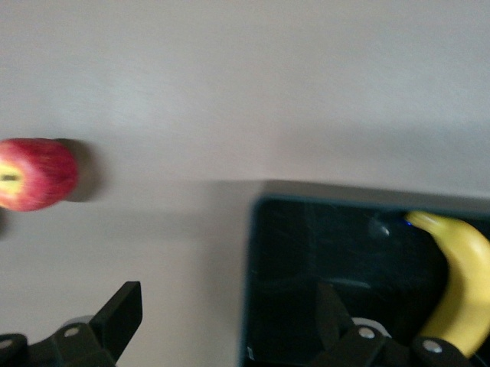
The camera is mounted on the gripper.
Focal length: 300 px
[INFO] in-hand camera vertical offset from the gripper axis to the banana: Down: 3 inches.
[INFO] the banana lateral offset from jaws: Right: 8 inches.
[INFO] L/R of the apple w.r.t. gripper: Left.
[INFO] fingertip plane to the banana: 4 inches.
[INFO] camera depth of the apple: 10 inches.
